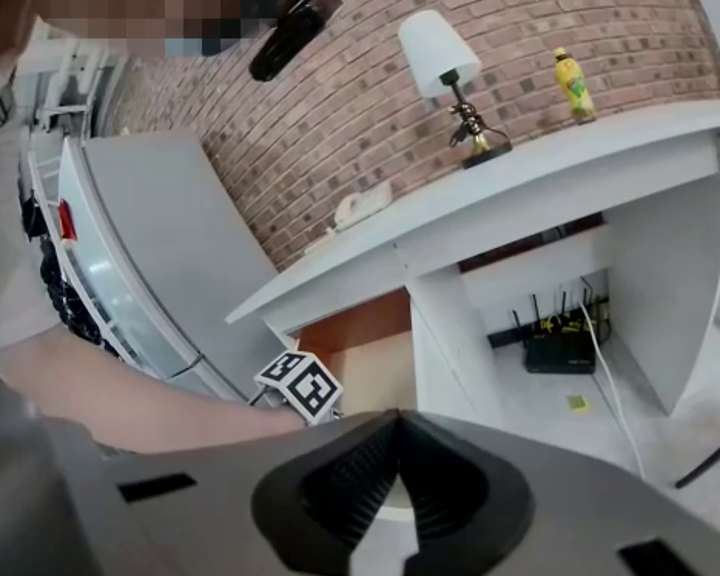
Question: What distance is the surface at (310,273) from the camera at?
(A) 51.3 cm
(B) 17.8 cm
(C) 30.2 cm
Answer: (C) 30.2 cm

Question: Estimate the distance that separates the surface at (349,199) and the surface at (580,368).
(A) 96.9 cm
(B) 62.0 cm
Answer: (A) 96.9 cm

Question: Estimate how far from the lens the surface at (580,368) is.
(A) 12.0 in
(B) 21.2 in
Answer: (B) 21.2 in

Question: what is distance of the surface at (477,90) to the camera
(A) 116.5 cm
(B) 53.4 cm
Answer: (B) 53.4 cm

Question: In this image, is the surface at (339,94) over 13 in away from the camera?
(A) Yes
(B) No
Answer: (A) Yes

